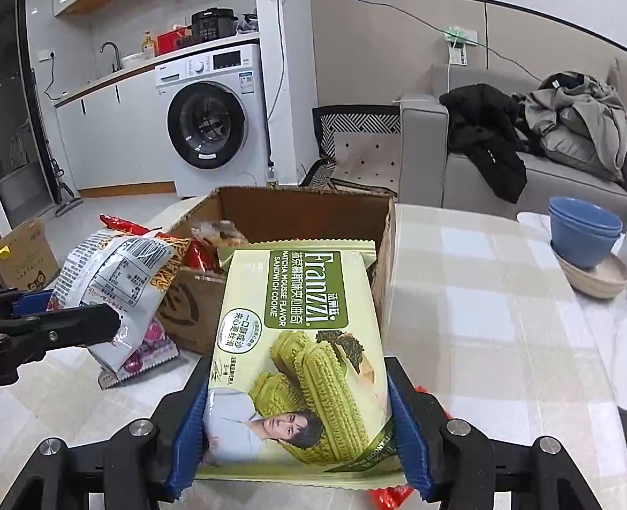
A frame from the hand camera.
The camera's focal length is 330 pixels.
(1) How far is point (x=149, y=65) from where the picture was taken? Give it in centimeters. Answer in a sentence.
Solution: Along the camera's viewing axis, point (x=149, y=65) is 161.8 cm out.
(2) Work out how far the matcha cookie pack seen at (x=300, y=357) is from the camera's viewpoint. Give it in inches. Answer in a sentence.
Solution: The matcha cookie pack seen at (x=300, y=357) is at a depth of 3.8 in.
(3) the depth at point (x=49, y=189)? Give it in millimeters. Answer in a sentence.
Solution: Along the camera's viewing axis, point (x=49, y=189) is 2170 mm out.
